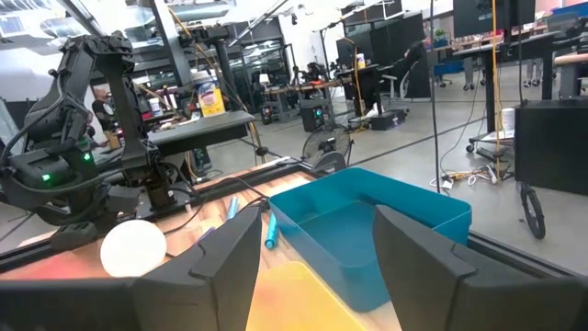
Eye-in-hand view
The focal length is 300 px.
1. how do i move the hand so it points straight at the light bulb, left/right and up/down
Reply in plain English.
For the TCP to aim directly at the light bulb, the required in-plane correction is 16.2 cm left and 11.6 cm down.
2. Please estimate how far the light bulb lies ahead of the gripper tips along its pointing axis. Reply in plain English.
Looking down the gripper's axis, the fingertips are behind the light bulb by 14.2 cm.
